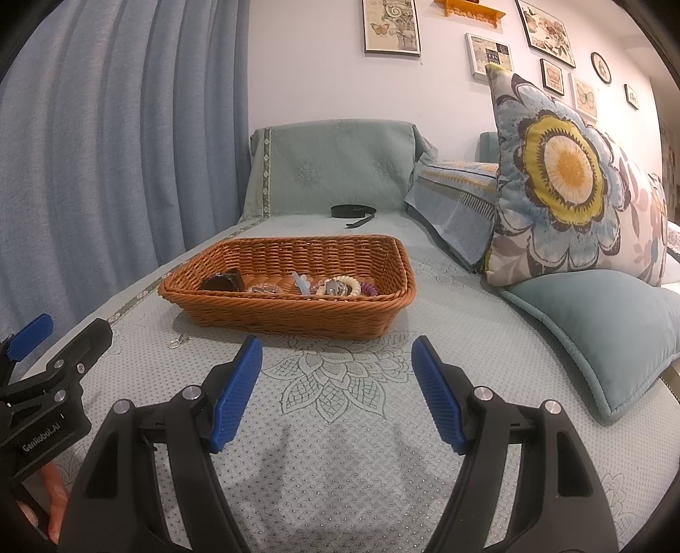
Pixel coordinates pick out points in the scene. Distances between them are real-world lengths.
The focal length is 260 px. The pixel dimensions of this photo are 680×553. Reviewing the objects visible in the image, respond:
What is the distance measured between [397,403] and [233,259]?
33.6cm

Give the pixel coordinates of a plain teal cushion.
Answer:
[603,323]

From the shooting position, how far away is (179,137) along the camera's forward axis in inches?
26.82

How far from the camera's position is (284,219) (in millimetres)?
1022

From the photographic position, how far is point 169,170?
0.652 m

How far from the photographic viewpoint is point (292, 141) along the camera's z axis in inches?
43.00

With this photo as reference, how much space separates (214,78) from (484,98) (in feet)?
4.519

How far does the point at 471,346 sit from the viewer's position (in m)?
0.251

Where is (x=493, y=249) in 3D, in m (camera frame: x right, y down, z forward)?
(0.242, -0.043, 0.357)

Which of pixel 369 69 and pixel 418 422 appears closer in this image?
pixel 418 422

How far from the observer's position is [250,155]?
4.180 ft

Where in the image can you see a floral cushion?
[565, 187]

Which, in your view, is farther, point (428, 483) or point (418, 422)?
point (418, 422)

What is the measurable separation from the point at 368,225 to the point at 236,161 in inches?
32.19

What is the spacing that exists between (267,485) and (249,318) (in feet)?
0.568

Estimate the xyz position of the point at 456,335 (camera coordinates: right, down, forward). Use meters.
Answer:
(0.134, 0.067, 0.270)

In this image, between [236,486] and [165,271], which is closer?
[236,486]

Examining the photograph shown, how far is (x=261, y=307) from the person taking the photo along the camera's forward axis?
22.9 centimetres

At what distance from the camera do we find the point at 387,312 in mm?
221
